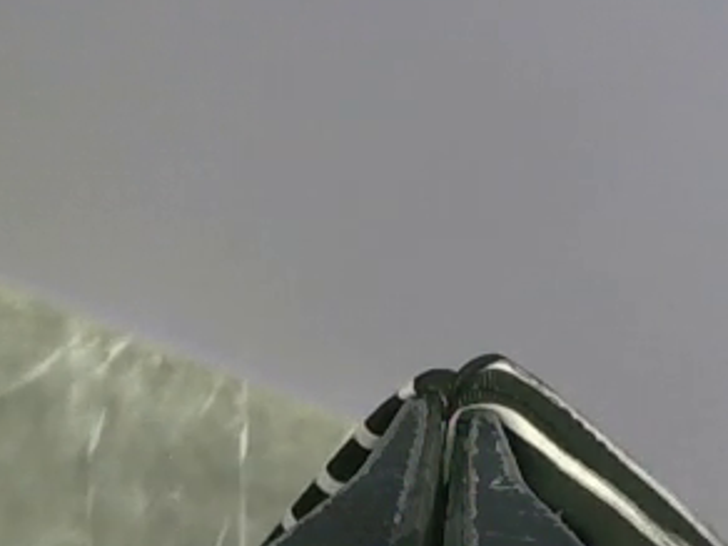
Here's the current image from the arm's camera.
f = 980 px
### Estimate how far from the lens point x=3, y=410 is. Tell me briefly.
It's roughly 59.9cm from the lens.

### Could you estimate how far point x=554, y=290 is from the camera? Tell me briefly.
Its depth is about 61.5cm.

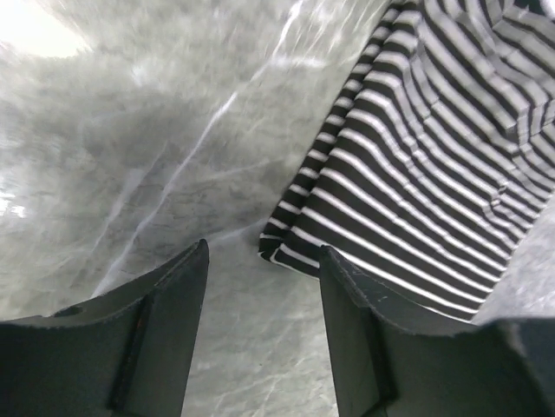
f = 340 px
### Estimate how far from the lens point x=27, y=188 is. Tell me briefly.
It's roughly 11.4cm from the lens.

### Could you estimate how far point x=245, y=146 is from the camera? Tell me briefly.
Its depth is about 15.0cm.

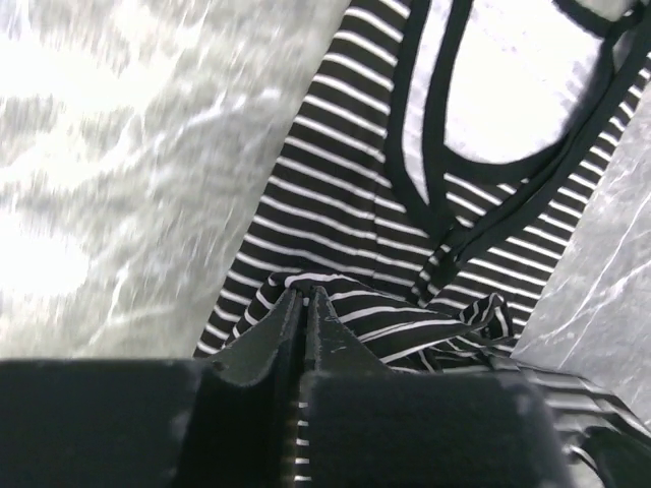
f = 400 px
### Estimate how far from the lens point x=498, y=231 is. Tell me briefly.
It's roughly 23.8cm from the lens.

### Could you estimate how far point x=136, y=211 is from the camera? Tell me briefly.
Its depth is about 16.6cm.

